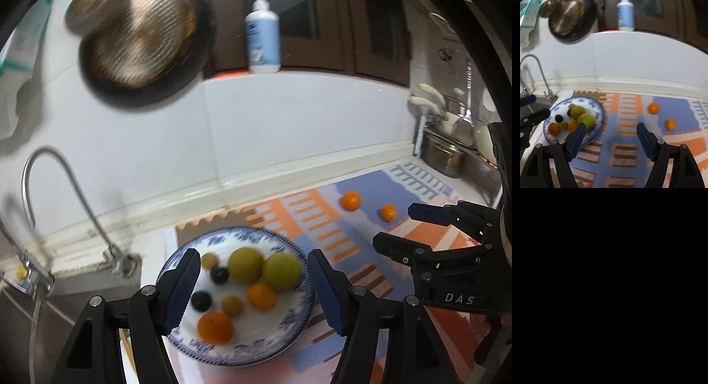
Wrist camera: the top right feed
Input: From the camera, how far is the blue-patterned plate at (598, 114)?
Output: Approx. 27 cm
Input: So which is further, the big green fruit at (586, 120) or point (622, 114)?
Output: Point (622, 114)
Input: Between point (613, 87) and the patterned mat at (624, 151), which is at greater depth?
Output: Point (613, 87)
Input: what depth is point (673, 79) at
Output: Approx. 33 cm
Input: Could you estimate how far point (568, 39) is from the camera?
Output: Approx. 27 cm
Input: Find the distance between point (608, 118) and the camera.
Output: Approx. 27 cm
Input: Camera distance of point (654, 53)?
Output: Approx. 29 cm
Input: Estimate the camera's range to point (678, 54).
Output: Approx. 26 cm
